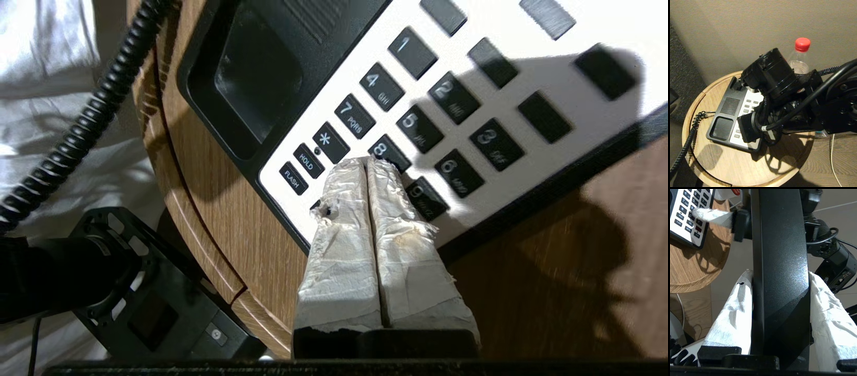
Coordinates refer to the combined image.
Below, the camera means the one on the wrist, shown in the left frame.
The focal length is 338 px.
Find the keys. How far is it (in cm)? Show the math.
Position in the image: (417, 125)
Opposite edges: (405, 114), (433, 145)
Span in pixels = √((433 − 405)² + (145 − 114)²) = 42 px
Physical span ≈ 1.5 cm
Depth = focal length × physical span ÷ span in pixels = 338 × 1.5 ÷ 42 = 12.1 cm
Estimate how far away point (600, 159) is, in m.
0.09
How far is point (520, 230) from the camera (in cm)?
14.8
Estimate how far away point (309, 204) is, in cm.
15.2
